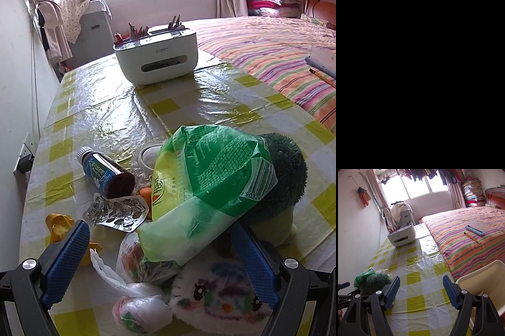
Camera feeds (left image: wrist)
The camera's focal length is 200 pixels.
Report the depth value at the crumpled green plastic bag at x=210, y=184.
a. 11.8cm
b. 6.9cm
a. 11.8cm
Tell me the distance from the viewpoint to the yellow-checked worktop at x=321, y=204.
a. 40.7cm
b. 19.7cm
b. 19.7cm
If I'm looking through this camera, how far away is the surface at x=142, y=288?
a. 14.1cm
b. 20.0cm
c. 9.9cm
a. 14.1cm
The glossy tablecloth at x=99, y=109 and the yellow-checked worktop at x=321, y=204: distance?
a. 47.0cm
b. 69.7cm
a. 47.0cm
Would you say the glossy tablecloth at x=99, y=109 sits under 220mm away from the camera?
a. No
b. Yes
a. No
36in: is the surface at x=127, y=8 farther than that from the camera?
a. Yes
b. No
a. Yes
